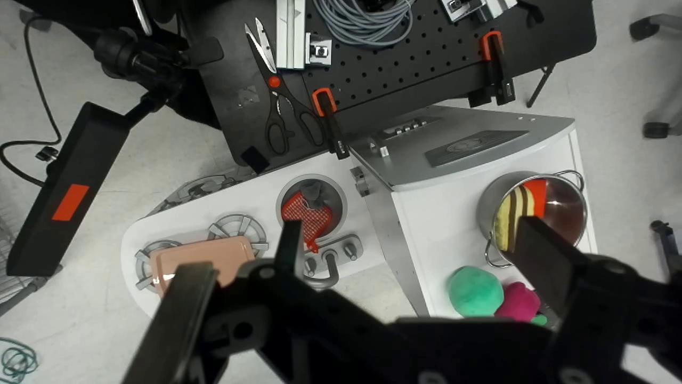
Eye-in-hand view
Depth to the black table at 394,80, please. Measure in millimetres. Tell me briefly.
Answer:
The black table at 394,80 sits about 600 mm away.
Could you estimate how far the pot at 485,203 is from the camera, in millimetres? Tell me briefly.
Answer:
It's roughly 515 mm from the lens.
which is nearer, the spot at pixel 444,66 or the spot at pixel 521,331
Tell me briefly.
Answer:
The spot at pixel 521,331 is nearer.
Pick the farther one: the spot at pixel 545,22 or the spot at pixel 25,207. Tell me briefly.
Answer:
Probably the spot at pixel 25,207.
